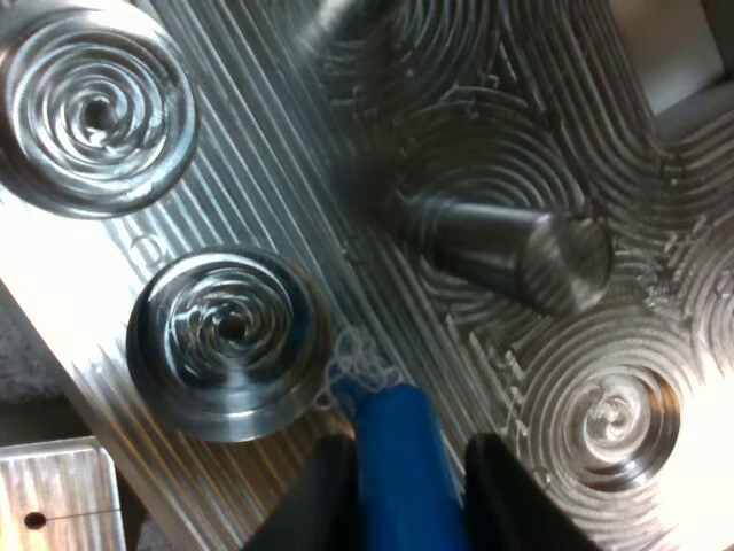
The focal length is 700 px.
> From this vantage point, how far off is the surface at x=407, y=203?
14.5 cm.
> The surface at x=393, y=439 and the surface at x=685, y=169: which is further from the camera?
The surface at x=685, y=169.
> Depth of the blue cylinder at x=396, y=460 from the viewer?
11.2 cm.
> What is the depth value of the surface at x=502, y=530?
8.1 cm.
> How far away does the surface at x=218, y=25 sit from the point where this was shot?
13.1 cm.
